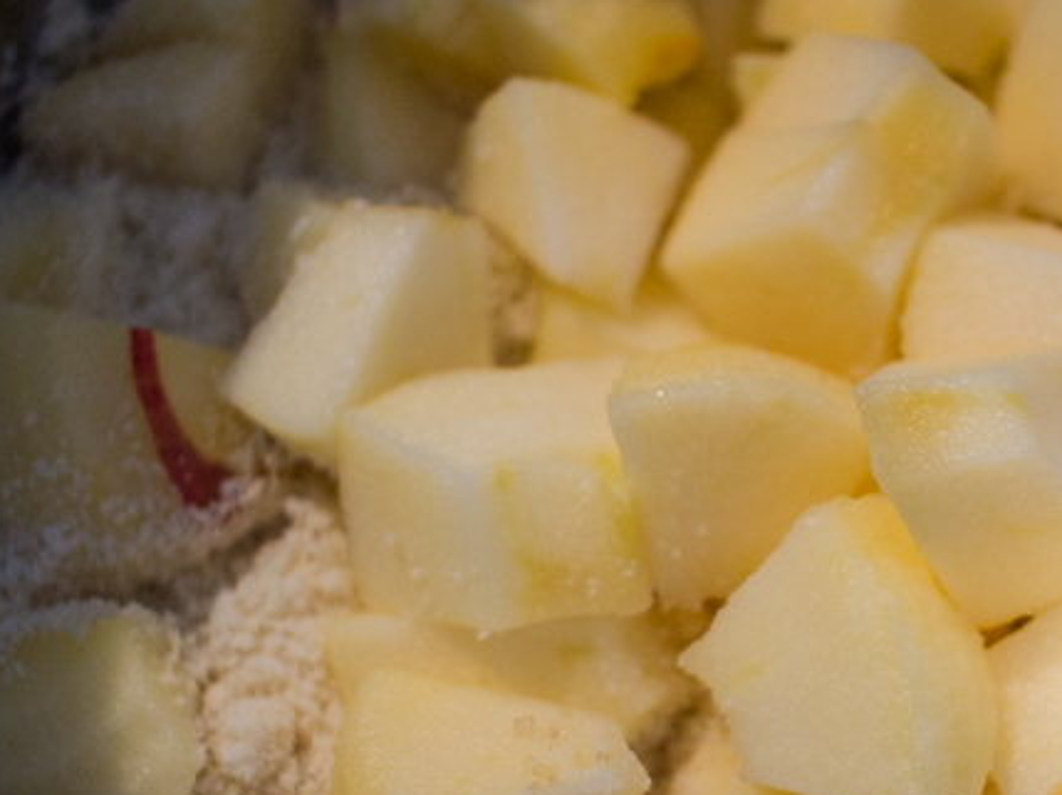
The physical length of the pale yellow apple chunk seen at (528, 662) comes to roughly 0.029 m.
